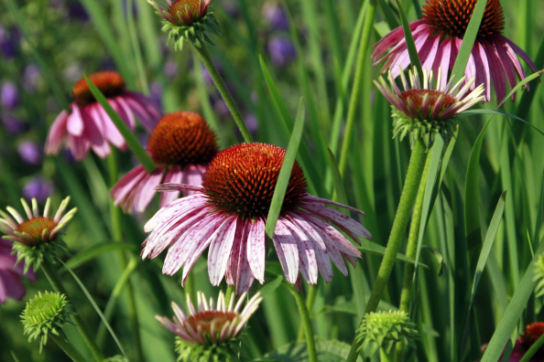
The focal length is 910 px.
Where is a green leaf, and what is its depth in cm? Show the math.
Location: (285, 171)
Edges: (268, 234), (304, 100)
Size in pixels = sqrt((304 - 268)^2 + (234 - 100)^2) = 139 px
Physical size: about 4.8 cm
Distance from the camera = focal length * physical size / size in pixels = 910 * 4.8 / 139 = 31.4 cm
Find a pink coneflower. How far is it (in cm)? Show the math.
Location: (245, 222)
Edges: (146, 222), (369, 233)
Size in pixels = sqrt((369 - 146)^2 + (233 - 222)^2) = 223 px
Physical size: about 8.7 cm
Distance from the camera = focal length * physical size / size in pixels = 910 * 8.7 / 223 = 35.5 cm
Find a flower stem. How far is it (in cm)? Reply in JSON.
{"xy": [395, 236], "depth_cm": 34.0}
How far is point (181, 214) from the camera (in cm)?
36.2
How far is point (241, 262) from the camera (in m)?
0.34
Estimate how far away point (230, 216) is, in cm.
36.1
